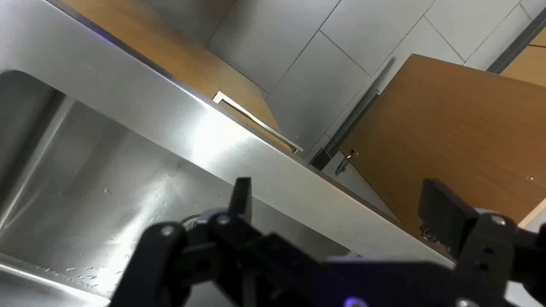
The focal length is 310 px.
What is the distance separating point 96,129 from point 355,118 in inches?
53.38

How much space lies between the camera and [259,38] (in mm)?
1301

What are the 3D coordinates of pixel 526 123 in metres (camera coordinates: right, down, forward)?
(0.646, -0.082, 0.808)

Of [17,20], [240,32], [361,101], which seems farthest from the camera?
[361,101]

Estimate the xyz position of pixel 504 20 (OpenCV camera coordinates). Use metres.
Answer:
(1.094, -0.642, 1.499)

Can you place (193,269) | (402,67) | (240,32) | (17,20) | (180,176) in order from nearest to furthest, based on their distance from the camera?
(193,269) < (17,20) < (180,176) < (240,32) < (402,67)

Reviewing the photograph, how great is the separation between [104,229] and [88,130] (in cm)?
13.9

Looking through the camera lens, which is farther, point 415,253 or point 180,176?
point 415,253

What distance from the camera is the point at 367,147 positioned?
52.97 inches

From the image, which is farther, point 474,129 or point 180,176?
point 474,129

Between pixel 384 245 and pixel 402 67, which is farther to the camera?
pixel 402 67

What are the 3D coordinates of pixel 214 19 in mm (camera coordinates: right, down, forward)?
(-241, -537, 1240)

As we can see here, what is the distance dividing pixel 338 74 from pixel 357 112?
0.745 feet

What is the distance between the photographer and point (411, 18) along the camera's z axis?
139.5 cm

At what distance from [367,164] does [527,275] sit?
1212 millimetres

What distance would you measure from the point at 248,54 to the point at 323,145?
1.902 ft

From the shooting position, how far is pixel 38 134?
0.34 m

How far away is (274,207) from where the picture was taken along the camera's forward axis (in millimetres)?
434

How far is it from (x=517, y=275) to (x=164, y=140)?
34.2 cm

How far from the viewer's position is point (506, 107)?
87.6 centimetres

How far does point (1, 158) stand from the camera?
0.35 meters

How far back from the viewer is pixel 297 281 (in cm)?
7.9

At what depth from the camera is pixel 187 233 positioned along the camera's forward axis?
113 mm
